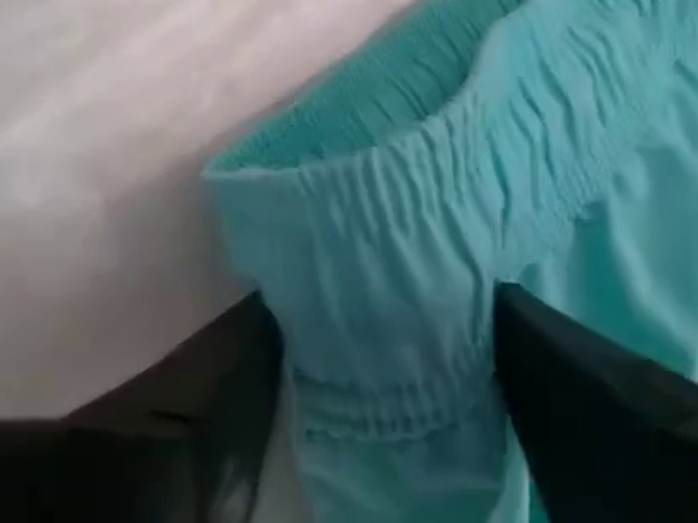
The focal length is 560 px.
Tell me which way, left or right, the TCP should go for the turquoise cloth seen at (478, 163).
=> Right.
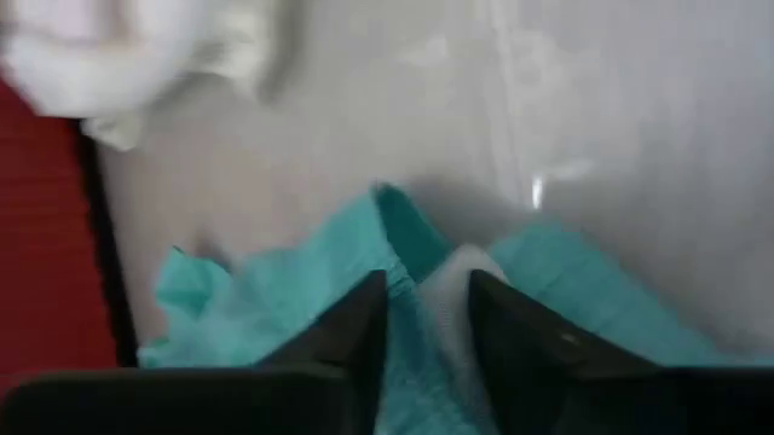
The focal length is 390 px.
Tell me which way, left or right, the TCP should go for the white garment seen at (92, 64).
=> Left.
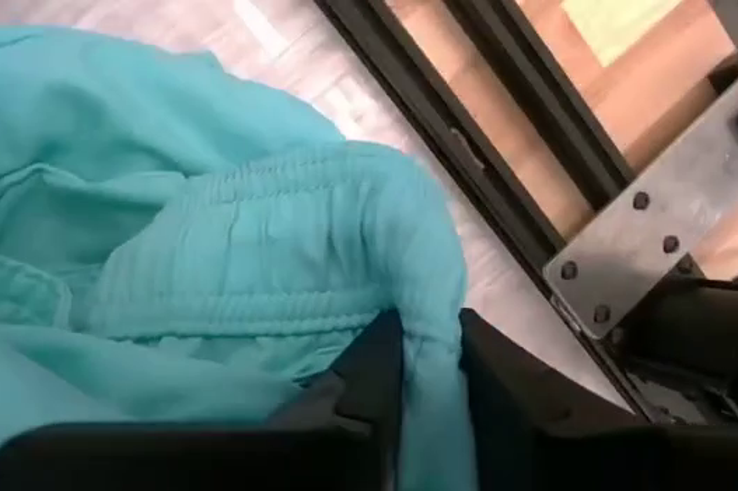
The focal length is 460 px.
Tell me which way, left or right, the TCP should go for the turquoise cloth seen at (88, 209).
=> Left.
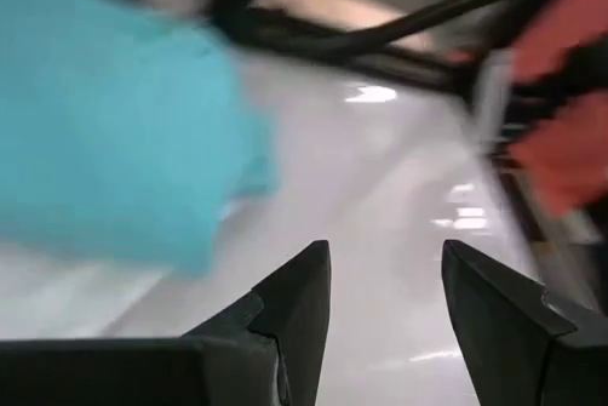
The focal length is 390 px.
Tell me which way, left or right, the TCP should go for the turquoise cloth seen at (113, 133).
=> Left.
